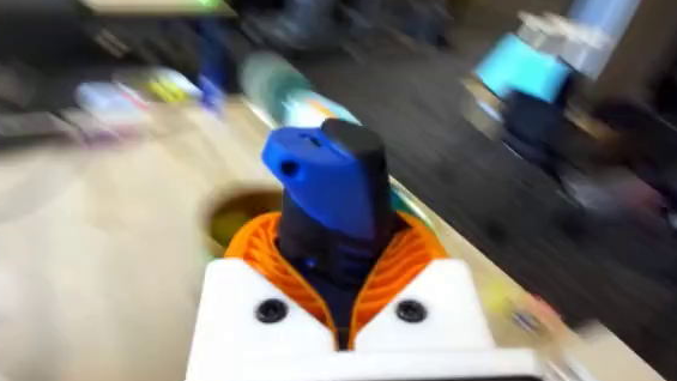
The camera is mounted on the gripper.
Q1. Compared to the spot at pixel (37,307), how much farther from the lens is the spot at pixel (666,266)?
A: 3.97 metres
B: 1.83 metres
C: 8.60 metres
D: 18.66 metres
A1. B

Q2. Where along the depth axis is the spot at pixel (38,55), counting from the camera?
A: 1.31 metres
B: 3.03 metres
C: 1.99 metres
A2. C

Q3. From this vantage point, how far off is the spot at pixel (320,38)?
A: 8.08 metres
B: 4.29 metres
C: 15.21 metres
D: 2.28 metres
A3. B

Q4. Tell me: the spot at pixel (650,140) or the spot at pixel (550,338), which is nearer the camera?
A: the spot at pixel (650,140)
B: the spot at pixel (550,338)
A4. B

